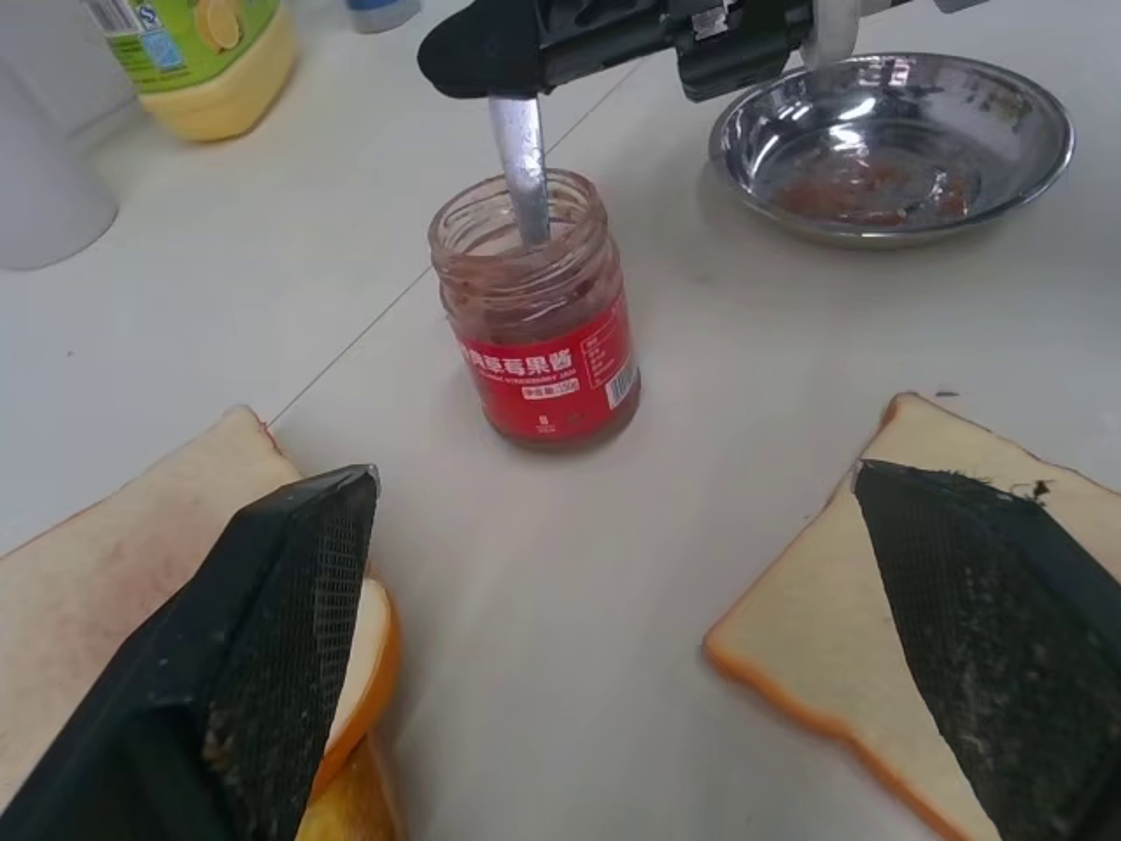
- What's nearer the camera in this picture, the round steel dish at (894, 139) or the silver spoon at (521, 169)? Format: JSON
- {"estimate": "silver spoon"}
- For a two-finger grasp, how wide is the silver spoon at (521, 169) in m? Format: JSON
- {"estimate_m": 0.012}
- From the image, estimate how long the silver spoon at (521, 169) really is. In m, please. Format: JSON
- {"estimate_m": 0.040}
